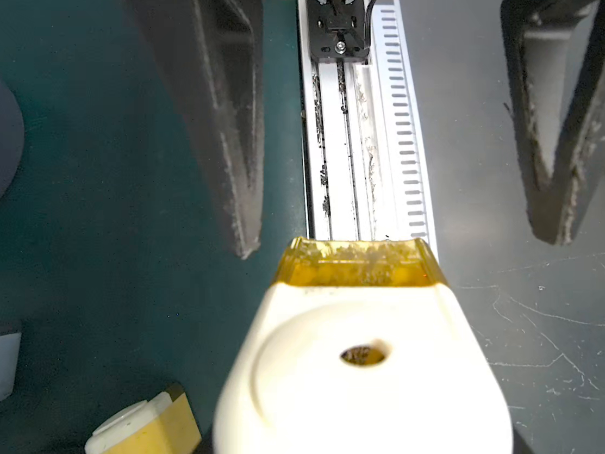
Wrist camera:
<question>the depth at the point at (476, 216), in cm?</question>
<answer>around 38 cm</answer>
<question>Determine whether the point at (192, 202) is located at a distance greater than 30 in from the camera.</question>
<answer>no</answer>
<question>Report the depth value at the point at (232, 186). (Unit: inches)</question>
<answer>around 3 in</answer>
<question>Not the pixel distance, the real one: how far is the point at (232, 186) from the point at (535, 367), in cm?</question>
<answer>around 40 cm</answer>
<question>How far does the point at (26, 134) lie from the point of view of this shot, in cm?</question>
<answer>around 40 cm</answer>
